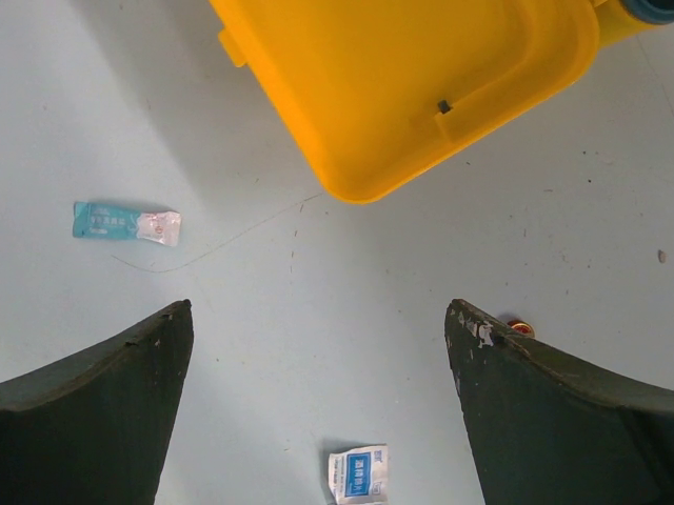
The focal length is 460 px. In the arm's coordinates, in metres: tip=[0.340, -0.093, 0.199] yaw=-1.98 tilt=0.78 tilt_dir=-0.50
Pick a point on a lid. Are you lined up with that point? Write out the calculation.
Lid: at (395, 78)
Going straight down, the gripper lands at: (295, 256)
Error right in the picture ≈ 0.053 m
Error up in the picture ≈ 0.106 m
Picture right, in the arm's axes = (cos(yaw), sin(yaw)) = (cos(-1.98), sin(-1.98)) = (-0.398, -0.917)
Picture up, in the arm's axes = (-sin(yaw), cos(yaw)) = (0.917, -0.398)
Move = error right · picture right + error up · picture up = 0.053 · (-0.398, -0.917) + 0.106 · (0.917, -0.398) = (0.076, -0.091) m
Goal = tip + move = (0.340, -0.093) + (0.076, -0.091) = (0.416, -0.184) m
Distance to move = √(0.076² + (-0.091)²) = 0.119 m
Lined up (within 0.02 m)? 0.119 ≥ 0.02, so no
